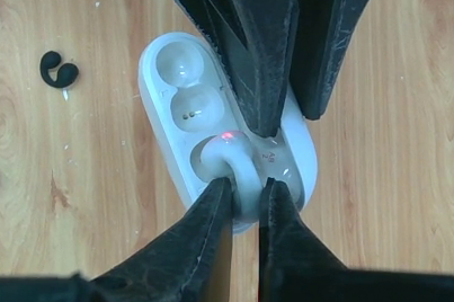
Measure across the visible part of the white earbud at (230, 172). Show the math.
Real span ≈ 2.6 cm
Opposite edges: (221, 134), (242, 220)
Span in the image = √((242 - 221)² + (220 - 134)²) = 89 px
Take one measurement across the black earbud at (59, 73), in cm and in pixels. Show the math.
Real span ≈ 2.6 cm
Opposite edges: (41, 60), (72, 82)
Span in the image = √((72 - 41)² + (82 - 60)²) = 38 px
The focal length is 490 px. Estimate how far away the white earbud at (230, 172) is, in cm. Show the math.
Depth = focal length · real span / span in the image = 490 · 2.6 / 89 = 14.3 cm
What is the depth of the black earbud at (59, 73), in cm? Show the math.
Depth = focal length · real span / span in the image = 490 · 2.6 / 38 = 33.5 cm
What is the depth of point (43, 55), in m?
0.345
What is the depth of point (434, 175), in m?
0.461
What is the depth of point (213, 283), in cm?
9.2
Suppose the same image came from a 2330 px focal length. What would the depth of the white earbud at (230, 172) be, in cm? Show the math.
Depth = focal length · real span / span in the image = 2330 · 2.6 / 89 = 68.1 cm
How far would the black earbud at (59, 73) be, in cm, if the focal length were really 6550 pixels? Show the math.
Depth = focal length · real span / span in the image = 6550 · 2.6 / 38 = 448.2 cm
